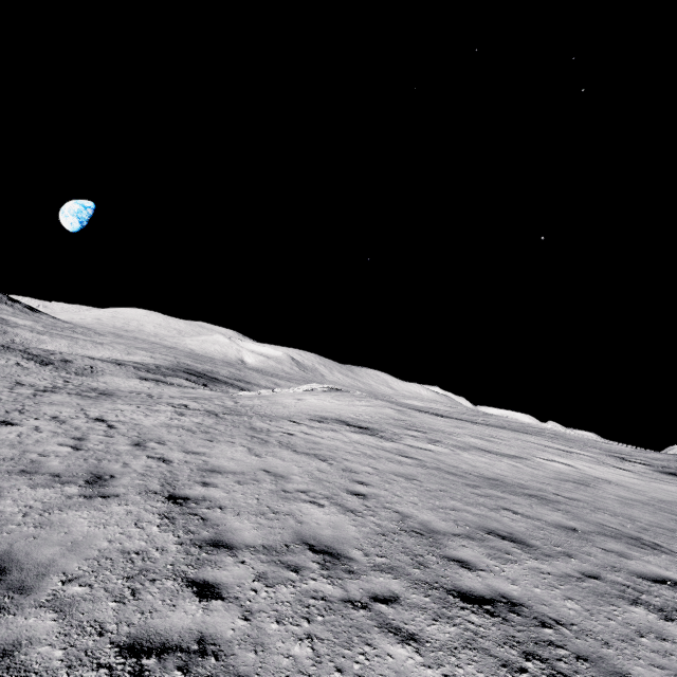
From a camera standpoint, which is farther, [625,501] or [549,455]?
[549,455]

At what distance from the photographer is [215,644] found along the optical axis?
350 centimetres

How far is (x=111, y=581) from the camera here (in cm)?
432

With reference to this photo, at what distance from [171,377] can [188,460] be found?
53.0m

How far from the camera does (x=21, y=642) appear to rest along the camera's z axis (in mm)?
3270

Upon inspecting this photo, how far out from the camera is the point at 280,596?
4379 mm

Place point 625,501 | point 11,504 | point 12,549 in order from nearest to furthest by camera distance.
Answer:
1. point 12,549
2. point 11,504
3. point 625,501

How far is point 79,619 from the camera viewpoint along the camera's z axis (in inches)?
143

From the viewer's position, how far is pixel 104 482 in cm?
764

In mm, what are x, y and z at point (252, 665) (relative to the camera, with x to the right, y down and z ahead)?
(-839, 3185, 3293)

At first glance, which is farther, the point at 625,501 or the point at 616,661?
the point at 625,501

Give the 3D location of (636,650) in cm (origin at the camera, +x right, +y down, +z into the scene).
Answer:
(369, 386, 420)

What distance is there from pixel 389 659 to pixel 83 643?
308 cm

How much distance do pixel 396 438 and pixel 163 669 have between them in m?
15.9

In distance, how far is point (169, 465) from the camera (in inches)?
370

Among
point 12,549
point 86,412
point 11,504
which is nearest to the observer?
point 12,549

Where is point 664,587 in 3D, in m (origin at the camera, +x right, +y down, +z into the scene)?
(5.77, 4.40, 5.98)

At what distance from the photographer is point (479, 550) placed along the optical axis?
20.9ft

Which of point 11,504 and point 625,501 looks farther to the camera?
point 625,501

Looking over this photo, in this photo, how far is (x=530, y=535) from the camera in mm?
7402

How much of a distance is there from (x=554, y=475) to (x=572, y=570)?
10.8 m

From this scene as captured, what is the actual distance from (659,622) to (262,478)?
7.85 metres

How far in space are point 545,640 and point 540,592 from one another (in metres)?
1.23
